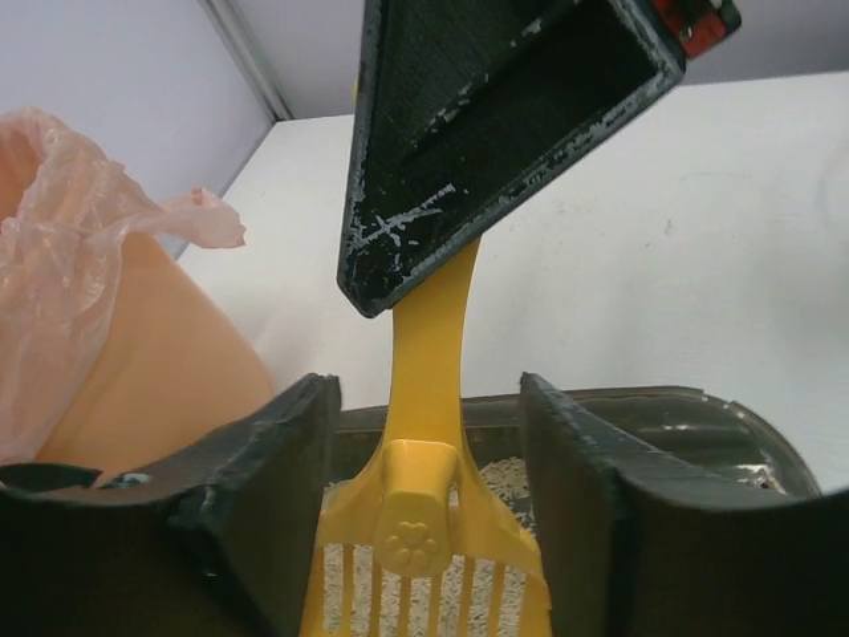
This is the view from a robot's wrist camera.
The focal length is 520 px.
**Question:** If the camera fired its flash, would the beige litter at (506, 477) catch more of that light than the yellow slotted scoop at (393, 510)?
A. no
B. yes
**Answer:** A.

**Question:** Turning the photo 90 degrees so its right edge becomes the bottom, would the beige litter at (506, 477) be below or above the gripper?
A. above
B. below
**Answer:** B.

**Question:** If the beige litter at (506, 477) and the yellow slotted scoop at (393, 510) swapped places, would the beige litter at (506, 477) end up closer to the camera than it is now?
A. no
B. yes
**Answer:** B.

